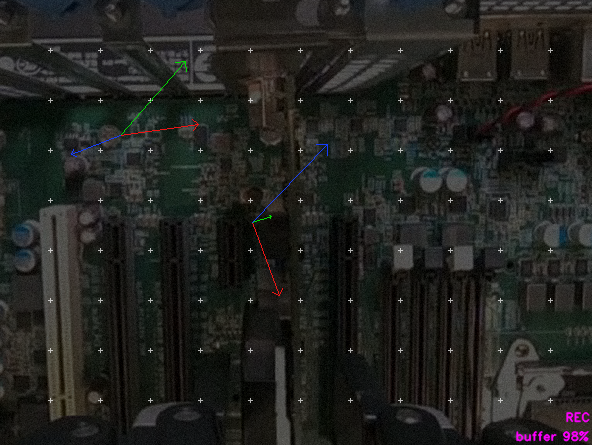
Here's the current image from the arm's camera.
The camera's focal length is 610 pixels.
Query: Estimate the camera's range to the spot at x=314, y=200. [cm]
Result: 22.3
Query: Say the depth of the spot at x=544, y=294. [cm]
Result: 22.9
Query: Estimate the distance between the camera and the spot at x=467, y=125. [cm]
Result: 21.3
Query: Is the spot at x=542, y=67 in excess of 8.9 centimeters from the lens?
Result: Yes
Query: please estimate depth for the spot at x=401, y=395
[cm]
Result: 23.2
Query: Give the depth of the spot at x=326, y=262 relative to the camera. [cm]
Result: 22.6
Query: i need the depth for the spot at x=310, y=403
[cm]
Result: 23.0
